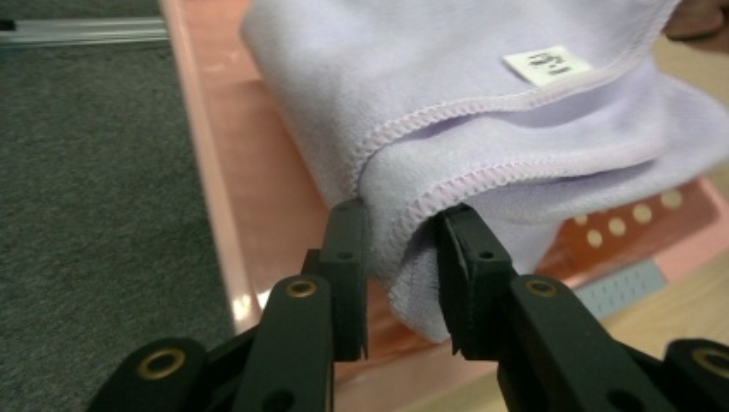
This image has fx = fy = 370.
For this photo, is the point at (x=143, y=327) or the point at (x=499, y=212) closer to the camera?
point at (x=499, y=212)
I'm trying to figure out if the point at (x=136, y=150) or the point at (x=28, y=253) is closer to the camera. Which?
point at (x=28, y=253)
Estimate the distance between the camera and the point at (x=229, y=354). (Unit: cm) Leave out the unit.
6.4
